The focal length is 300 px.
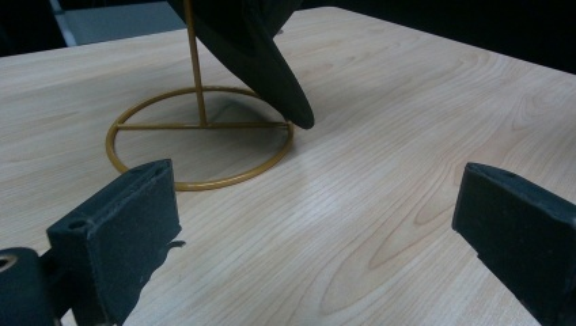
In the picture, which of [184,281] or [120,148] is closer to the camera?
[184,281]

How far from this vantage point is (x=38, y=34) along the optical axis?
133.2 centimetres

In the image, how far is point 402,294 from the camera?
152mm

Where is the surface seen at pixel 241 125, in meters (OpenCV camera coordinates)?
(-0.041, -0.033, 0.266)

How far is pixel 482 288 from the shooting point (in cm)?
15.7

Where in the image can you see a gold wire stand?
[203, 125]

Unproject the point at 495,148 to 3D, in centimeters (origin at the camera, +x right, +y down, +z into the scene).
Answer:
(18.7, -1.2, 26.1)

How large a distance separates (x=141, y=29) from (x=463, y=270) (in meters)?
1.772

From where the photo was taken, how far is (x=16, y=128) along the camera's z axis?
251 mm

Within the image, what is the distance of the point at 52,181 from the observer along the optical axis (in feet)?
0.667

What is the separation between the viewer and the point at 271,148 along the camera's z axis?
0.244 m

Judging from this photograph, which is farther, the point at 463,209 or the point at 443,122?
the point at 443,122

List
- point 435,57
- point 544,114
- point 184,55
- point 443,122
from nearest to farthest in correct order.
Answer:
point 443,122, point 544,114, point 184,55, point 435,57

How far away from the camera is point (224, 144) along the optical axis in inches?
9.68

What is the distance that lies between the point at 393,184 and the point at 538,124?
206mm

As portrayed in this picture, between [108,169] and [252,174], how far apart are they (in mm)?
107

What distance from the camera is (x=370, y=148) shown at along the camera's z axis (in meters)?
0.252

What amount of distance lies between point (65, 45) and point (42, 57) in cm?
131.3
